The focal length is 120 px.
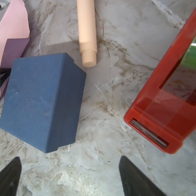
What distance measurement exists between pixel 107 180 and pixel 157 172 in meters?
0.065

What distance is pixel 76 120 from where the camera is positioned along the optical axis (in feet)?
0.677

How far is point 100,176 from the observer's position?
187 millimetres

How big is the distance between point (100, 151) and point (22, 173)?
19.9cm

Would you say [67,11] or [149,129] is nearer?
[149,129]

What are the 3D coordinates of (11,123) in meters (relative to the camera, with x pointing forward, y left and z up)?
(0.171, 0.147, -0.041)

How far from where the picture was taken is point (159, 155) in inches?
6.69

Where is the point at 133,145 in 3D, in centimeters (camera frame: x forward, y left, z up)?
(18.0, -4.6, -6.2)

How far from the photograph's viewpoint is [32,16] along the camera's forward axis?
1.056ft

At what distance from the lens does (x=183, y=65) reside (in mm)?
120

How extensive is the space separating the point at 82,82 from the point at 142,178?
15.9cm

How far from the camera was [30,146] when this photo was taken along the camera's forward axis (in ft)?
0.799

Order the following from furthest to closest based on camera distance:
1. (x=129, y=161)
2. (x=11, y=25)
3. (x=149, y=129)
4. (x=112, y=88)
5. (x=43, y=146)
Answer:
(x=11, y=25) > (x=112, y=88) > (x=43, y=146) > (x=149, y=129) > (x=129, y=161)

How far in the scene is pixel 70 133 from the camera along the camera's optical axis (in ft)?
0.628

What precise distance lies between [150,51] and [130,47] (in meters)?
0.030

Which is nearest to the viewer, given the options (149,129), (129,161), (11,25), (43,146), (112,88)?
(129,161)

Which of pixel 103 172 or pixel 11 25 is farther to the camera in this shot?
pixel 11 25

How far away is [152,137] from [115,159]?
9.0 cm

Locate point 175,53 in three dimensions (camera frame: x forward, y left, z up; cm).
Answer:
(12.4, -6.7, 3.7)

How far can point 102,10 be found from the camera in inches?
9.22

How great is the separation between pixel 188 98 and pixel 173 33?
10.8 cm

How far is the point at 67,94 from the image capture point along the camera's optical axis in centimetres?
17.1

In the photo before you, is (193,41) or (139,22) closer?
(193,41)
